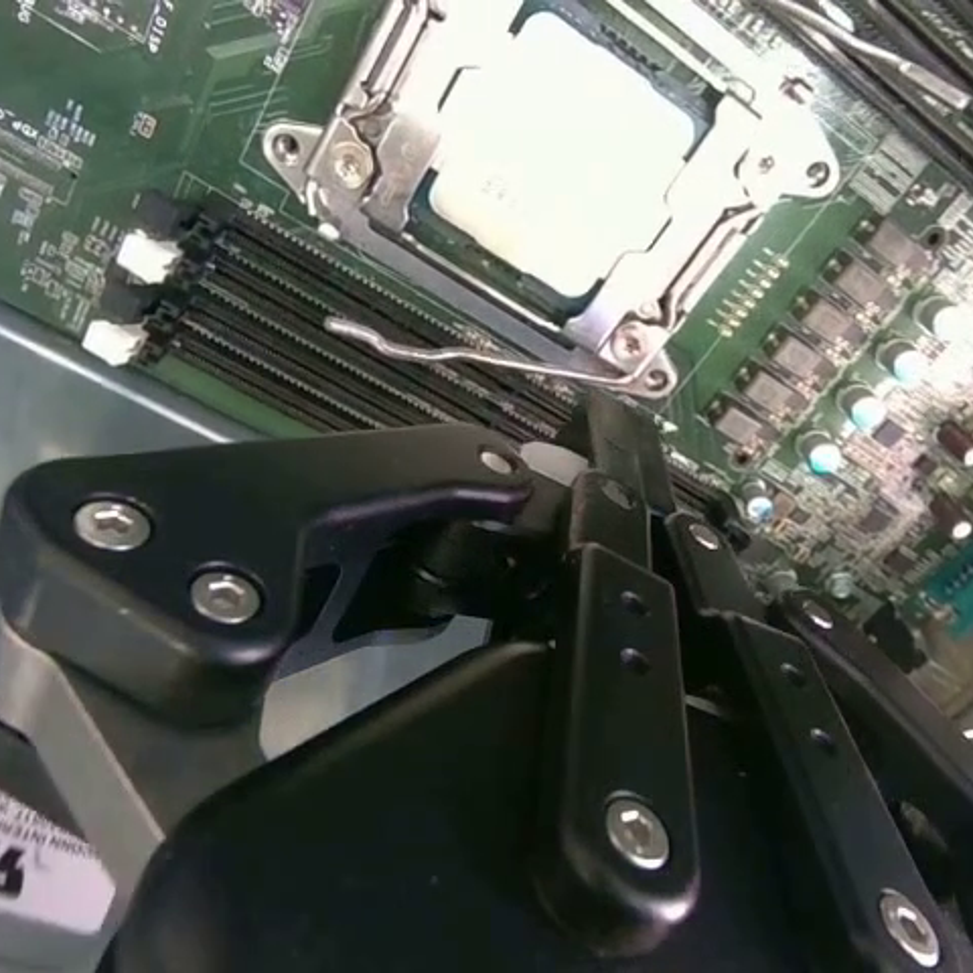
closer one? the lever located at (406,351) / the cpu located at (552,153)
the cpu
